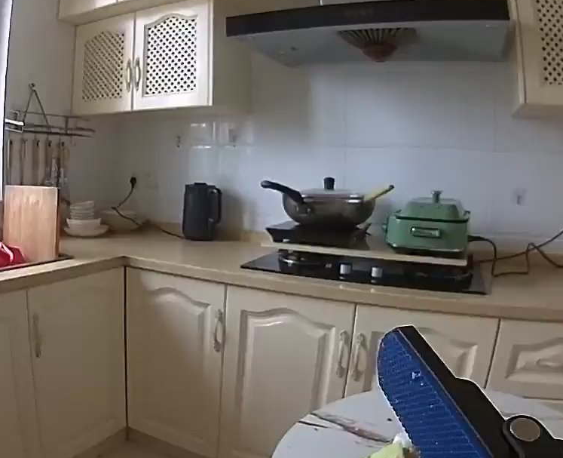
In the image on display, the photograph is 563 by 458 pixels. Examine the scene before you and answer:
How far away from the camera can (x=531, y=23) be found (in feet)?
4.05

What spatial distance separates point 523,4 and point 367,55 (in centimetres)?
59.6

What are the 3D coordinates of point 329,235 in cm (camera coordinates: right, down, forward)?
(15.5, 2.3, 152.2)

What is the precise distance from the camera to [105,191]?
2252mm

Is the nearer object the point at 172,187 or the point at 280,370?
the point at 280,370

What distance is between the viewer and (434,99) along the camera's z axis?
1.73 metres

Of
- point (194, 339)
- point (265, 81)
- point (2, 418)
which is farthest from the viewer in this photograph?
point (265, 81)

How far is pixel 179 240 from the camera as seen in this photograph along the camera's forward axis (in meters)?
1.97

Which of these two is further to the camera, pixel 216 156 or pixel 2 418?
pixel 216 156

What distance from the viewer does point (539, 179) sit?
1.60 metres

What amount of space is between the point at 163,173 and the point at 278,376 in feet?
3.97

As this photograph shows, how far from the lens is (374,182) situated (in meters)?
1.85

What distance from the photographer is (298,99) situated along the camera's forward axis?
1.94 metres

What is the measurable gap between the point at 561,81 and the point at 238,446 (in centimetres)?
156.0

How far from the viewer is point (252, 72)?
200.4 cm

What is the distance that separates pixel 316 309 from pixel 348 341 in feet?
0.43

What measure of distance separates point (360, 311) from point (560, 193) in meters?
0.94

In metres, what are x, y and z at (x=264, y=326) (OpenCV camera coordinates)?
(-0.047, 0.295, 1.435)

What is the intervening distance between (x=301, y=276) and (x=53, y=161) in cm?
127.2

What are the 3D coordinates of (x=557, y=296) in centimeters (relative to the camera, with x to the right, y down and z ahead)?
(81.8, 20.5, 121.8)

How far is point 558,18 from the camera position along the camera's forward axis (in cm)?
120.0

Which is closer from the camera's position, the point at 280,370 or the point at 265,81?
the point at 280,370

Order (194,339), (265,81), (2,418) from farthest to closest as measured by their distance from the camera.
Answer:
(265,81) → (194,339) → (2,418)
